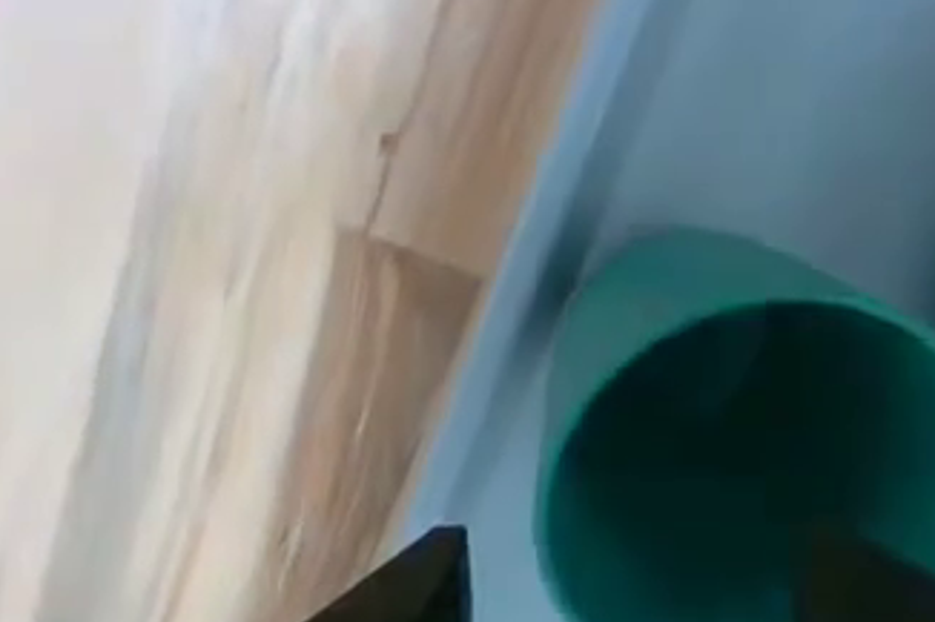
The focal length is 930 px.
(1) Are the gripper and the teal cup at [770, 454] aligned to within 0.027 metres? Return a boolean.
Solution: False
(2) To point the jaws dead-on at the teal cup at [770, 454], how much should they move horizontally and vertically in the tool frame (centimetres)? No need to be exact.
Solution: Move the gripper 5 centimetres to the right and 4 centimetres down.
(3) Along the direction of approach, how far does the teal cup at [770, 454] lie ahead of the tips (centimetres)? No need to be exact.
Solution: The teal cup at [770, 454] is 12 centimetres ahead.
